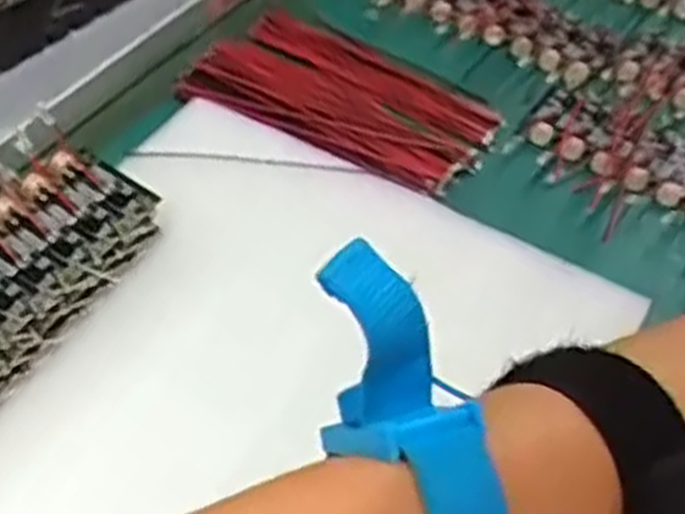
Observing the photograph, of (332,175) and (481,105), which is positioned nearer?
(332,175)

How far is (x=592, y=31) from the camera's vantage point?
533mm

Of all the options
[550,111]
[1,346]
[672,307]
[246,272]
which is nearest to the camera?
[1,346]

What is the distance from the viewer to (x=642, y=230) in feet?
1.462

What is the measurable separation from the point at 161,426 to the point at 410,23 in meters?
0.262

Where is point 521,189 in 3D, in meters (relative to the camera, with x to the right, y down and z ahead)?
(0.080, -0.030, 0.444)

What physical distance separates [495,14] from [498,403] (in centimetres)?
35.1

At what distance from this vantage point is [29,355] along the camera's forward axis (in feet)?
1.102

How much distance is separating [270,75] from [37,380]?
20.3 cm

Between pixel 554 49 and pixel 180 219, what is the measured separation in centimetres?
23.8

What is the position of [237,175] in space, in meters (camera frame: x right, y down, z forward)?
(-0.045, -0.035, 0.417)

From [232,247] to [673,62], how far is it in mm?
268

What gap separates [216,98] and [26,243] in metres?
0.137

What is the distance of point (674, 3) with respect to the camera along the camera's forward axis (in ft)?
1.839

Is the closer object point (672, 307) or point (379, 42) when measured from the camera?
point (672, 307)

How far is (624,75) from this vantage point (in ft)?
1.678

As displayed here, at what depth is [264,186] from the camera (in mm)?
415

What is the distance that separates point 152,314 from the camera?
1.216ft

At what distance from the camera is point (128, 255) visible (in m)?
0.369

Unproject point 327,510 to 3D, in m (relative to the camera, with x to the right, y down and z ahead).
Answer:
(-0.003, 0.047, 0.179)

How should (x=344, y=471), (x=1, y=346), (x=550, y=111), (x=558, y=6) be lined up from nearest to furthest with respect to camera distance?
(x=344, y=471) → (x=1, y=346) → (x=550, y=111) → (x=558, y=6)

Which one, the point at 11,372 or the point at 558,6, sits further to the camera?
the point at 558,6

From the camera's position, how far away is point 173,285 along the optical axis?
0.382 metres
